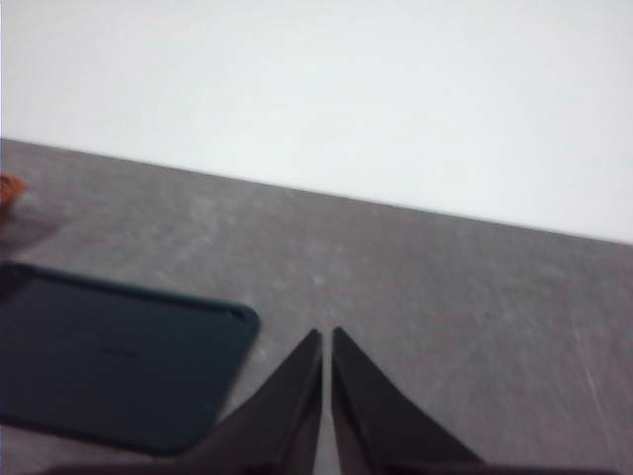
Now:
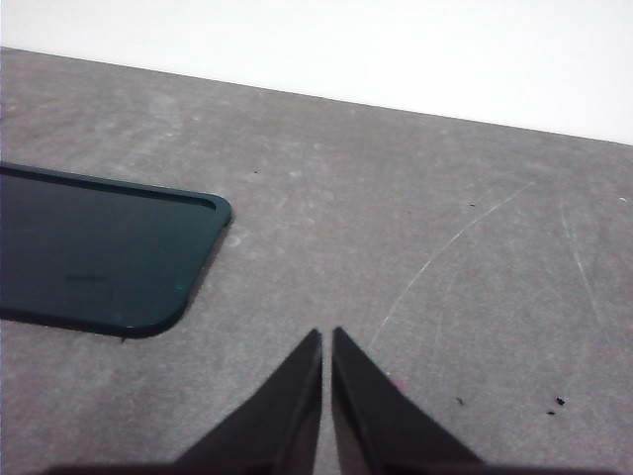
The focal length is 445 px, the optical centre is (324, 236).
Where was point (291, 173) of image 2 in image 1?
[315, 279]
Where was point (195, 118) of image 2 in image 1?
[230, 221]
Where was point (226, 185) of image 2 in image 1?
[256, 293]
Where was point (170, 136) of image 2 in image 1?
[207, 240]
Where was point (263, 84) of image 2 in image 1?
[292, 185]
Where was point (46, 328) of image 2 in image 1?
[91, 444]
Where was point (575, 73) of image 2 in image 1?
[586, 180]
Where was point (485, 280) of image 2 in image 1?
[497, 400]
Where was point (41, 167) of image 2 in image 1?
[92, 275]
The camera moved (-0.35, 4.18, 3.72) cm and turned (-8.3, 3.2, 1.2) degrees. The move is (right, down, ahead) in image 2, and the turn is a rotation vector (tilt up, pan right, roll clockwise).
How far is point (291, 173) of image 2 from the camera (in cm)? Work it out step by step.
In image 1: (315, 279)
Lens distortion: small
Without the rotation = (315, 279) rotated by (8.3, -3.2, -1.2) degrees = (290, 215)
Disparity in y = 215 - 173 = 42 px
Pixels from centre = 215 - 236 = -21 px
Depth = (focal length * move down - pixels from centre * move ahead) / disparity = (445 * 4.18 - (-21) * 3.72) / 42 = (1860.1 - (-78.12)) / 42 = 1938.22 / 42 = 46.1 cm
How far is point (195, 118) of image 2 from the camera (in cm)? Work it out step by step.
In image 1: (230, 221)
Lens distortion: small
Without the rotation = (230, 221) rotated by (8.3, -3.2, -1.2) degrees = (201, 157)
Disparity in y = 157 - 118 = 39 px
Pixels from centre = 157 - 236 = -79 px
Depth = (focal length * move down - pixels from centre * move ahead) / disparity = (445 * 4.18 - (-79) * 3.72) / 39 = (1860.1 - (-293.88)) / 39 = 2153.98 / 39 = 55.2 cm
